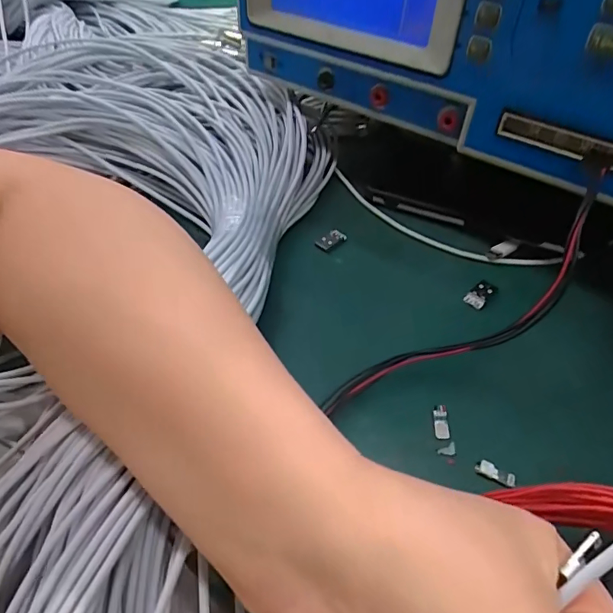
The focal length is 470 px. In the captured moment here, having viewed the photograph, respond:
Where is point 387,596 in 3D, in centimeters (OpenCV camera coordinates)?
(1.9, 6.6, 10.8)

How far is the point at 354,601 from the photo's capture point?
0.364ft

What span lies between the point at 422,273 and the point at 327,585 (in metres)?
0.223

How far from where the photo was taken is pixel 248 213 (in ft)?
0.969

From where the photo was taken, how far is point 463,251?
313 mm

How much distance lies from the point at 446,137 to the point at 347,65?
79 millimetres

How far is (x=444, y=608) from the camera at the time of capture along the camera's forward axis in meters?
0.104

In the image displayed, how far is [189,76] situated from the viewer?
393 millimetres

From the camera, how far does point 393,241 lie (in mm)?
328

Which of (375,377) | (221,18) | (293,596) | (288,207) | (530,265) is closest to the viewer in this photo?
(293,596)

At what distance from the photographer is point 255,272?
27.3cm

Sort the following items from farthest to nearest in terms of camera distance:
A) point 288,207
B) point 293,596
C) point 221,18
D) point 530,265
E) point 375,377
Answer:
1. point 221,18
2. point 288,207
3. point 530,265
4. point 375,377
5. point 293,596

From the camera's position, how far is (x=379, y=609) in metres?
0.108

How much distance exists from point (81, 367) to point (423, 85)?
237mm

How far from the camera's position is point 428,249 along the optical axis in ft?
1.041

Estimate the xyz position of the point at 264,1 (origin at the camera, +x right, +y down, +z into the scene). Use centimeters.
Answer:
(-2.9, -21.5, 33.3)

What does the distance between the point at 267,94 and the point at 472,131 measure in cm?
19.7

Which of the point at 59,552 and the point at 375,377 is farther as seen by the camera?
the point at 375,377

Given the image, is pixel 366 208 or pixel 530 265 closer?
pixel 530 265

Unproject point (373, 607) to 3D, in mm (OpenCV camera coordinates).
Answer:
(16, 70, 109)

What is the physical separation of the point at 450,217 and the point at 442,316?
82mm

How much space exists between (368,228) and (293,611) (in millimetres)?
260
